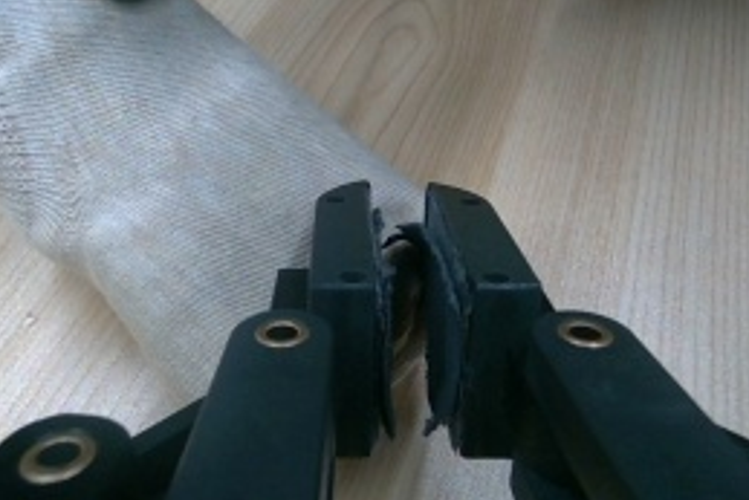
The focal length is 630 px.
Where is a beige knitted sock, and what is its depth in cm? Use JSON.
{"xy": [154, 154], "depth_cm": 9.6}
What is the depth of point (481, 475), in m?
0.11
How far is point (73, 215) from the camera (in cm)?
9.4
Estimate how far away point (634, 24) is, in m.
0.18
